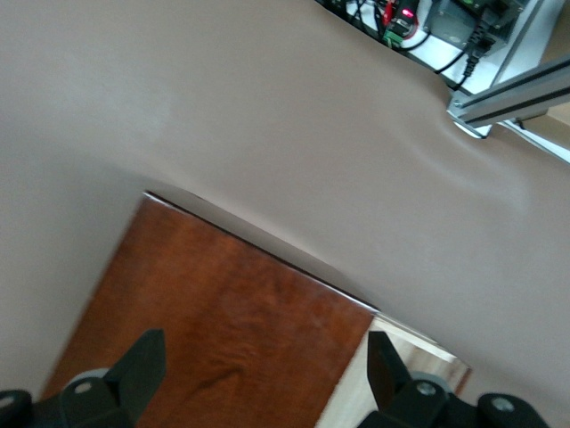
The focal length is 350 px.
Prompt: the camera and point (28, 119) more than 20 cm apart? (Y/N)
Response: Y.

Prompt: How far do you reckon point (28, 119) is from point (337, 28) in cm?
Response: 48.9 cm.

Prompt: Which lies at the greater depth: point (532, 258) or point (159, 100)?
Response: Point (532, 258).

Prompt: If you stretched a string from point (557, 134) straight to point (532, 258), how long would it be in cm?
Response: 21.3 cm.

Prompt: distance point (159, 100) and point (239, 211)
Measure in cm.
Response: 20.7 cm.

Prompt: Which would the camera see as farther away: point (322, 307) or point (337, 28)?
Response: Point (337, 28).

